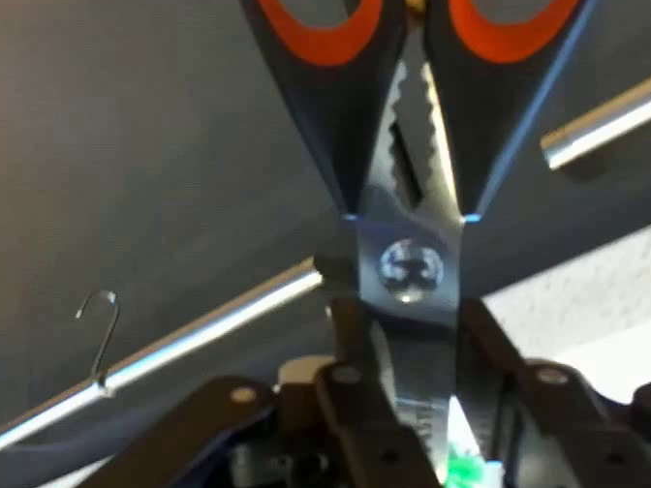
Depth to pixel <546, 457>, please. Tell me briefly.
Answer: The depth is 102 millimeters.
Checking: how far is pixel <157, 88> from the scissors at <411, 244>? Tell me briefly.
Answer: It's about 456 millimeters.
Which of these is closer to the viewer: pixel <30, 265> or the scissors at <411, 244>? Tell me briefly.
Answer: I'd say the scissors at <411, 244>.
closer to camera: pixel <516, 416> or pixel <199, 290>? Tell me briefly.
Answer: That would be pixel <516, 416>.
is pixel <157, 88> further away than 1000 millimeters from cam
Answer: No
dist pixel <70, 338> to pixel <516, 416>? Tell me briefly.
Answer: My estimate is 500 millimeters.
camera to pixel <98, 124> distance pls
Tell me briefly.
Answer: Close to 611 millimeters.
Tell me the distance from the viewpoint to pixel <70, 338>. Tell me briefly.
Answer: Somewhere near 557 millimeters.
